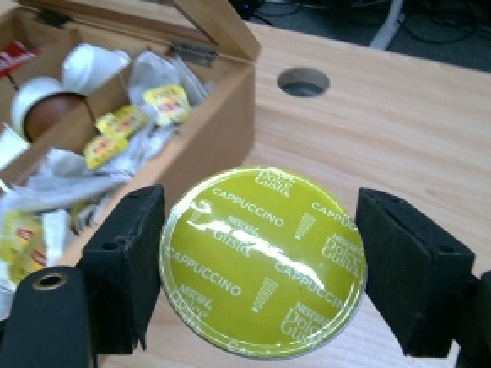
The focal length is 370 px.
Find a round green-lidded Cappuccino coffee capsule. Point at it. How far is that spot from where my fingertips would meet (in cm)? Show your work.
Where the fingertips would meet: at (259, 223), depth ≈ 11.2 cm
Round green-lidded Cappuccino coffee capsule: at (262, 255), depth ≈ 7.9 cm
Forward = object depth − fingertip depth = 7.9 − 11.2 = -3.3 cm
Right of the fingertips ≈ -0.2 cm
Down from the fingertips ≈ 0.5 cm
Total distance = √(forward² + right² + down²) = √((-3.3)² + (-0.2)² + 0.5²) = 3.3 cm
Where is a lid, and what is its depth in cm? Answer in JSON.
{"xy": [142, 17], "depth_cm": 25.4}
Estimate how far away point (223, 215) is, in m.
0.085
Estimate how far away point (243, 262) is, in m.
0.079
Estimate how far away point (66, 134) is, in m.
0.220
